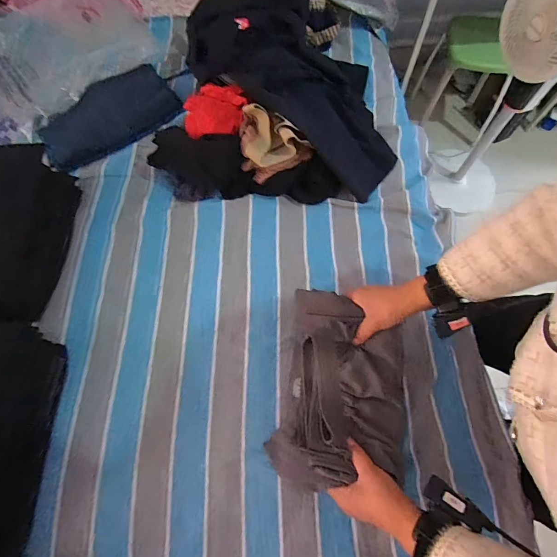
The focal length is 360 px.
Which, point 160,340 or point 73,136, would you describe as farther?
point 73,136

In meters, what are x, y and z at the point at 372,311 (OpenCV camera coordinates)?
(0.146, 0.049, 0.543)

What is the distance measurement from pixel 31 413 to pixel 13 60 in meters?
0.779

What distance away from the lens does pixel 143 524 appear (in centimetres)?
55.1

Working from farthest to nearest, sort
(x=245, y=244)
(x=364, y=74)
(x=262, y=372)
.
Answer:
(x=364, y=74)
(x=245, y=244)
(x=262, y=372)

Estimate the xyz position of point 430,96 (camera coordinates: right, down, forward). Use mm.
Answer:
(757, -905, 1664)

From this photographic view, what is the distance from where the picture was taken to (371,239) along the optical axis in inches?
26.92

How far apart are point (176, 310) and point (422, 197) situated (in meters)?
0.531

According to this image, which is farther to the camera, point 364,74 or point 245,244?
point 364,74

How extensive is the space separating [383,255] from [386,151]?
9.03 inches

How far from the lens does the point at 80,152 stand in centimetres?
76.0

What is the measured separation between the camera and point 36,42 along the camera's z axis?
829 millimetres

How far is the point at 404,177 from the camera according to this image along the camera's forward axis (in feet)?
2.337

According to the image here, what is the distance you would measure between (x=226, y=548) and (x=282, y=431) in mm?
183

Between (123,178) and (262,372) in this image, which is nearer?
(262,372)

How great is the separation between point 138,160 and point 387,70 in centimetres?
62.4

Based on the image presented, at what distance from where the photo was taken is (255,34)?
695mm

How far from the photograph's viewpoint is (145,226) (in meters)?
0.716

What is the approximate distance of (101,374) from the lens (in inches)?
24.38

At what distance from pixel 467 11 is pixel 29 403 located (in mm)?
1999

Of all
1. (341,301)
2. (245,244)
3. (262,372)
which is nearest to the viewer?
(341,301)

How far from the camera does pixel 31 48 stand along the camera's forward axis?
82.6cm

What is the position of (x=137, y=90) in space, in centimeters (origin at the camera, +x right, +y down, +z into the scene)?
(-31.7, -42.9, 79.8)
